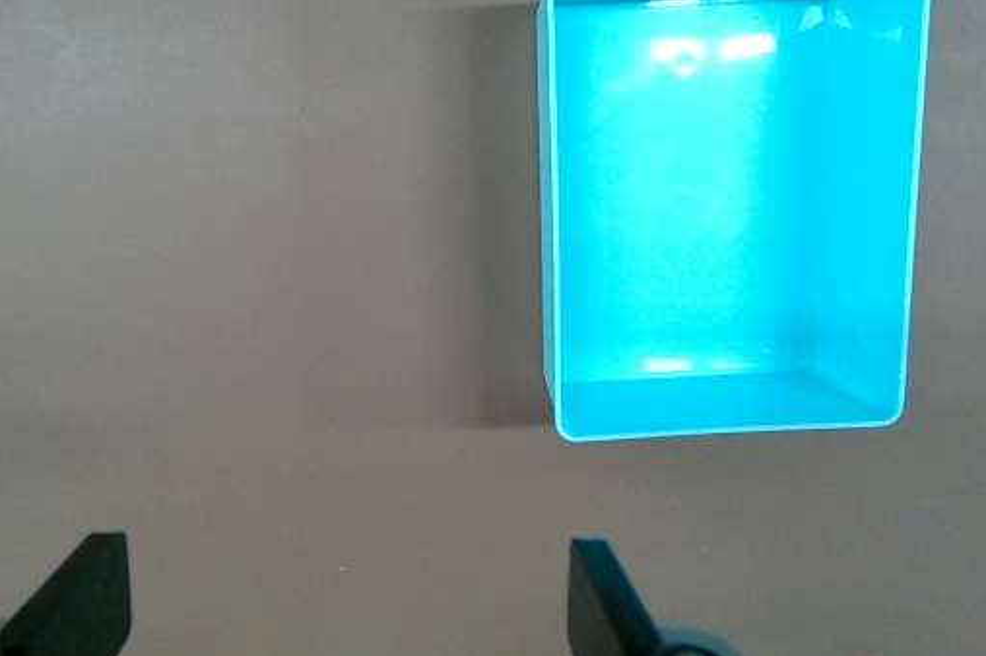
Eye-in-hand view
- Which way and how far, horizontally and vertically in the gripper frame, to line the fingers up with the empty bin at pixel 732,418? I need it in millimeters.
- right by 246 mm, down by 80 mm
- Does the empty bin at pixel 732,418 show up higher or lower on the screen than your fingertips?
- higher
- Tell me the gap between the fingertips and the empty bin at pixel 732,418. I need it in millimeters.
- approx 442 mm
